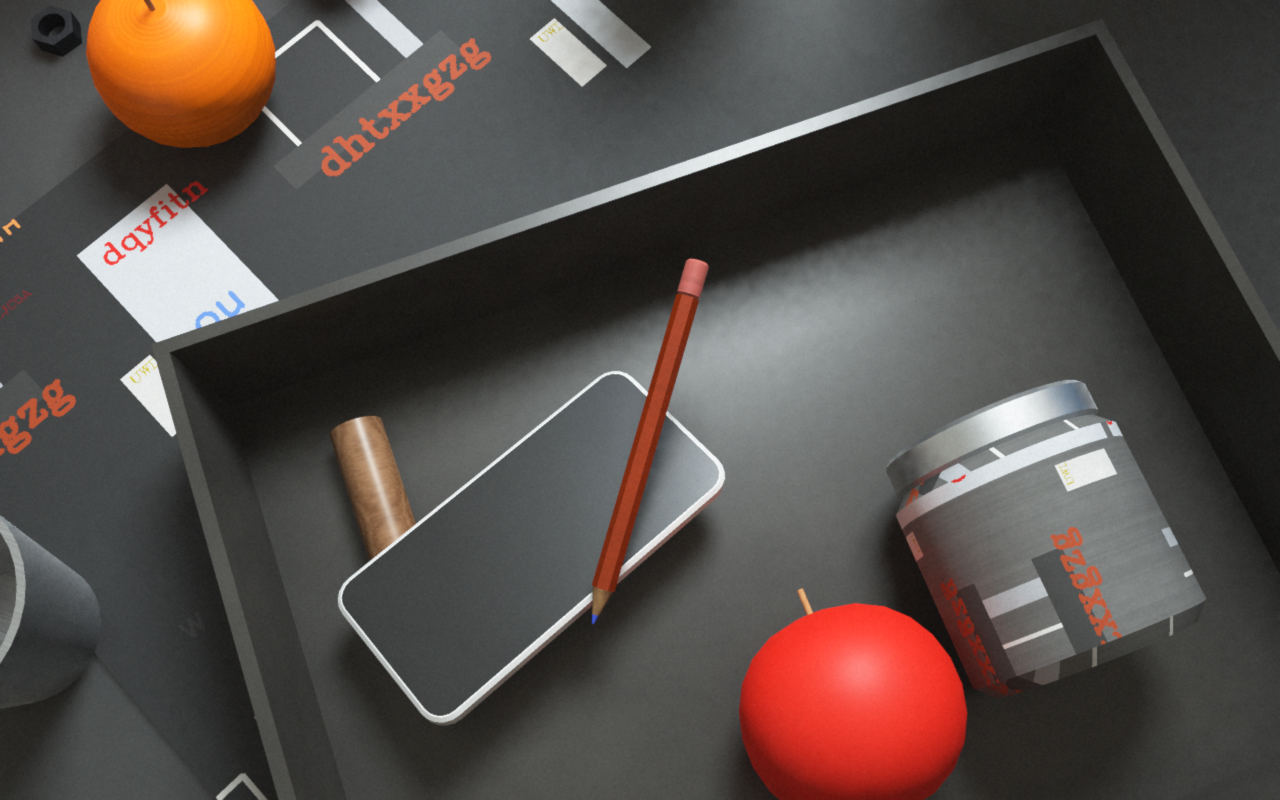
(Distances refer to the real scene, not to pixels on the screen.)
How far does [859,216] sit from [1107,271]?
0.113 metres

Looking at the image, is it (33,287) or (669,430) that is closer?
(669,430)

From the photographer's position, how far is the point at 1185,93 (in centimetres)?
57.3

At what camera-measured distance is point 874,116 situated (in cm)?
48.9

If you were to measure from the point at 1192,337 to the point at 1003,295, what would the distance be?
7.9 cm

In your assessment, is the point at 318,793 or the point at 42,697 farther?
the point at 42,697

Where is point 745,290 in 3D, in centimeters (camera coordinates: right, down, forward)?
(4.7, -4.9, 53.8)

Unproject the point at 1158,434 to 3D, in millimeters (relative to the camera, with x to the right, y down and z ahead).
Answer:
(223, 15, 519)

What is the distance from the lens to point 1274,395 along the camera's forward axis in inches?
18.25

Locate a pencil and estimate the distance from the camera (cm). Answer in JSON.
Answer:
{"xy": [648, 434], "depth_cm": 45.7}

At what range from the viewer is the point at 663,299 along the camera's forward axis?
0.536m

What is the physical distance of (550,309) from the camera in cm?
53.5

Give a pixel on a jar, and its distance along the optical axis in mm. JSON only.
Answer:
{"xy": [1040, 540], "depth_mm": 418}

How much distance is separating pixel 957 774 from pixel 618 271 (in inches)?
10.02

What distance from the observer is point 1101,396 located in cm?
52.4

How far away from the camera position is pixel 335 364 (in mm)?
521

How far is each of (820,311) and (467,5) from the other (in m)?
0.228

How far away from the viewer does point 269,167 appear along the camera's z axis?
0.558 metres

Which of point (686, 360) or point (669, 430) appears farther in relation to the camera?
point (686, 360)
